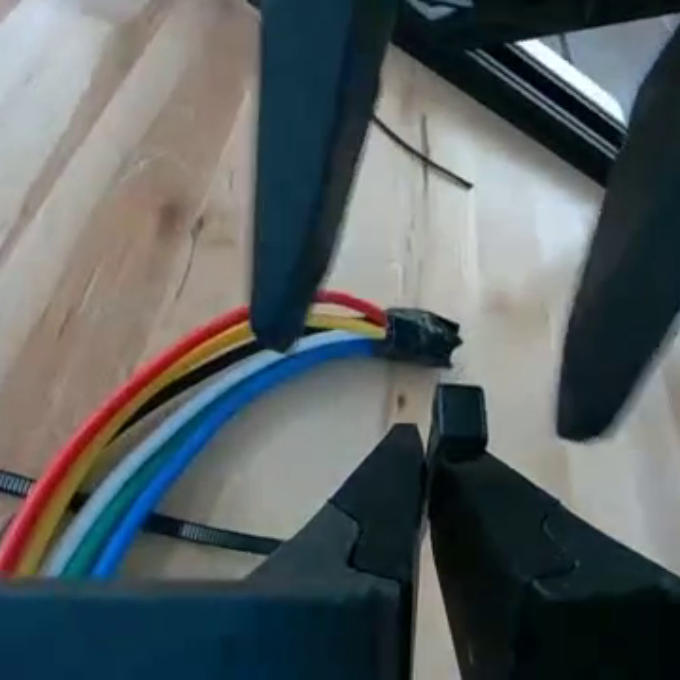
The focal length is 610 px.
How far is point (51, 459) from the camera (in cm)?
15.0
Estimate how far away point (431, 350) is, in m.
0.240
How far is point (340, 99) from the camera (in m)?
0.066
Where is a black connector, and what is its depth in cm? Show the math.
Position in the image: (422, 340)
Opposite edges: (417, 363), (426, 312)
Size in the image = sqrt((426 - 417)**2 + (363 - 312)**2) = 52 px
Physical size ~ 2.1 cm
Depth = focal length * physical size / size in the image = 610 * 2.1 / 52 = 24.6 cm
